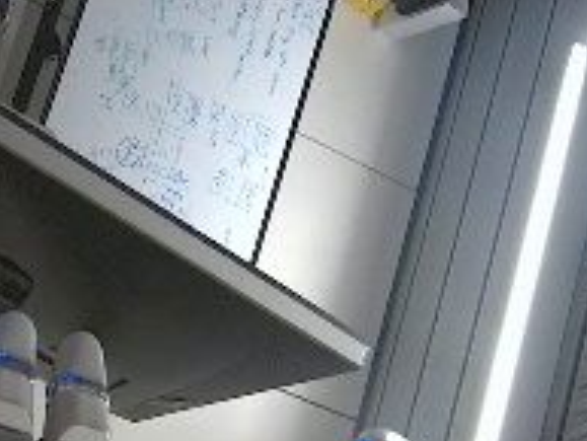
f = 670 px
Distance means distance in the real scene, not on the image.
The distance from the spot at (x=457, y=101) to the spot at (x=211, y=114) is 1.14m.
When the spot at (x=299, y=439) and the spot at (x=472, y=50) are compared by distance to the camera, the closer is the spot at (x=299, y=439).
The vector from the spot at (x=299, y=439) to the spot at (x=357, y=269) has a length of 0.65m.
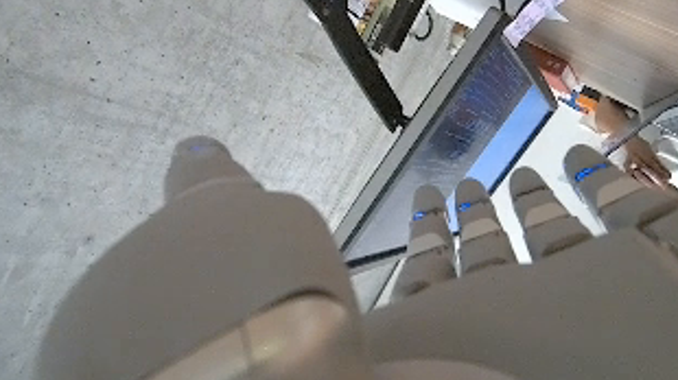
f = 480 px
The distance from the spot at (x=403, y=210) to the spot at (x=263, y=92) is 0.73m.
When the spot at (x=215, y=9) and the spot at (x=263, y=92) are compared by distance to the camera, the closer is the spot at (x=215, y=9).
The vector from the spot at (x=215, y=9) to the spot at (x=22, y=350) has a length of 0.83m.
